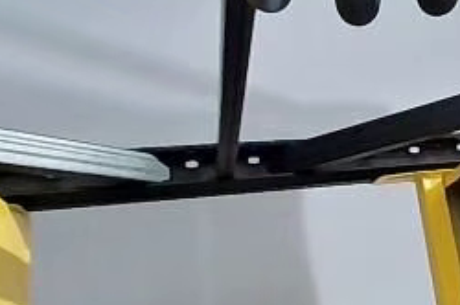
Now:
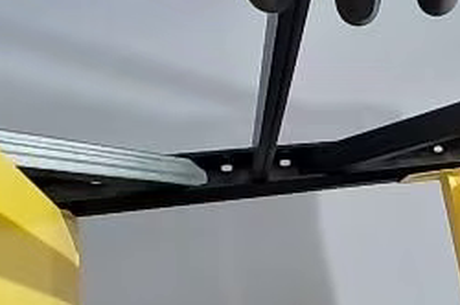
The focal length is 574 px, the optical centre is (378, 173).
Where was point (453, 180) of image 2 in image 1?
[428, 183]
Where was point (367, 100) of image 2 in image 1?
[349, 97]
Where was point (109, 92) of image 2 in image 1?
[82, 82]
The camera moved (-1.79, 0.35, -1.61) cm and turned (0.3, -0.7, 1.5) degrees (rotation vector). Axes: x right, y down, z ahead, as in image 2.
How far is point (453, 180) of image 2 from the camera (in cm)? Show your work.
Match in image 1: (428, 183)
Lens distortion: small
With the camera's turn undone = (428, 183) rotated by (-0.3, 0.7, -1.5) degrees = (435, 185)
Parallax in x = 435 - 453 = -18 px
Pixels from centre = 435 - 378 = 57 px
Depth = (focal length * move right - pixels from centre * move ahead) / parallax = (574 * (-1.79) - 57 * (-1.61)) / (-18) = (-1027.46 - (-91.77)) / (-18) = -935.69 / (-18) = 52.0 cm
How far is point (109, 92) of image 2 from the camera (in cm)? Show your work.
Match in image 1: (82, 82)
Lens distortion: small
With the camera's turn undone = (82, 82) rotated by (-0.3, 0.7, -1.5) degrees = (89, 93)
Parallax in x = 89 - 109 = -20 px
Pixels from centre = 89 - 378 = -289 px
Depth = (focal length * move right - pixels from centre * move ahead) / parallax = (574 * (-1.79) - (-289) * (-1.61)) / (-20) = (-1027.46 - 465.29) / (-20) = -1492.75 / (-20) = 74.6 cm
